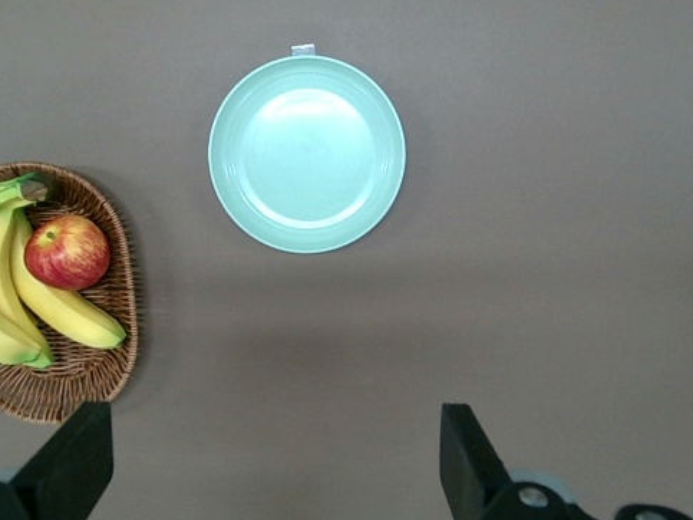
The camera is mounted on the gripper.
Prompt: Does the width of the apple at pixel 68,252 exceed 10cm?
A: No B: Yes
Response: A

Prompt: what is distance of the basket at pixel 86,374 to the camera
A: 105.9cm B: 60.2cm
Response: B

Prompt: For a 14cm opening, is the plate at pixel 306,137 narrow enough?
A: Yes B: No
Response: B

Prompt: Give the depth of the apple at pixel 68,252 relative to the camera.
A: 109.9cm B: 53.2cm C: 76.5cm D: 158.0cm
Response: B

